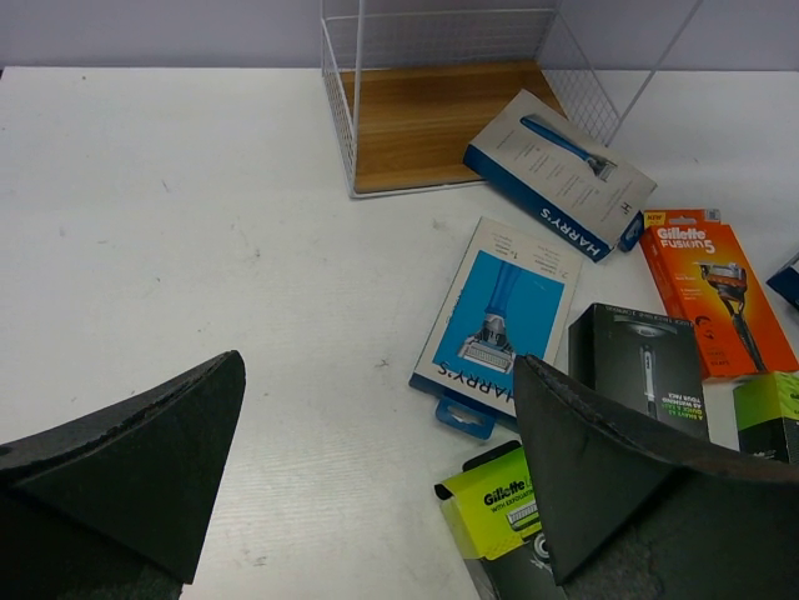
Operator: lateral offset of the blue-and-white pack located at 508,299 from the gripper fingers? Use cm. Round it. Just the number. Use signs: + is left.
Robot: -11
Operator: how far in front of the tool tip is the blue-and-white pack located at 508,299, along the approach
Use cm. Round it. Just the number.
Robot: 22
